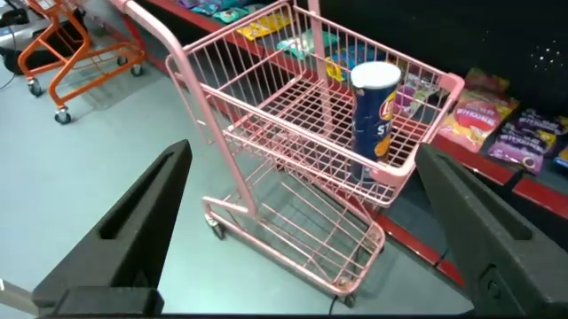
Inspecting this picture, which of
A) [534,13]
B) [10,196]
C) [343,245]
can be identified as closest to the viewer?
[534,13]

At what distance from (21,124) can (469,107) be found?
221.8cm

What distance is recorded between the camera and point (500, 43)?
801 mm

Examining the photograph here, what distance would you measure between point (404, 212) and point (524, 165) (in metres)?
0.450

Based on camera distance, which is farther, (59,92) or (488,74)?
(59,92)

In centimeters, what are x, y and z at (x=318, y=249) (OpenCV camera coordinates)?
(11.9, 30.8, 106.1)

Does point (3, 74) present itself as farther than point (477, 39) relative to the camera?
Yes

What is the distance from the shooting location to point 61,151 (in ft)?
4.960

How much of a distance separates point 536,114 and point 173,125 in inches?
58.96

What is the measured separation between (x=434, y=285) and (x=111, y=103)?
1.875m

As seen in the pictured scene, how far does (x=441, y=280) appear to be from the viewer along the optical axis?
39.66 inches

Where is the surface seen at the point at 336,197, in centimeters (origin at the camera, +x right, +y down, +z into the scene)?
(19.8, 12.4, 112.5)

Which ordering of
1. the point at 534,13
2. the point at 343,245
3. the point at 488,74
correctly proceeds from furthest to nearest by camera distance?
1. the point at 343,245
2. the point at 488,74
3. the point at 534,13

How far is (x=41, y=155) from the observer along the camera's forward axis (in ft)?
4.914

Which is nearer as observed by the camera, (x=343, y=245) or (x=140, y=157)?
(x=343, y=245)

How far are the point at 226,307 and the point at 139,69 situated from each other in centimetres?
156.7

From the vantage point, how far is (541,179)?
26.06 inches

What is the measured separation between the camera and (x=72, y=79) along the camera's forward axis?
186.3cm

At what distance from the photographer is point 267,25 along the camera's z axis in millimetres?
1143

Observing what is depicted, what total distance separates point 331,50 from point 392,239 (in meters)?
0.713

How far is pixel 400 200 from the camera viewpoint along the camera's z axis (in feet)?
3.587

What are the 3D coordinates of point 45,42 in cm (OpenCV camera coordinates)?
(-145.3, -74.3, 173.5)

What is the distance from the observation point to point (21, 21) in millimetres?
1932
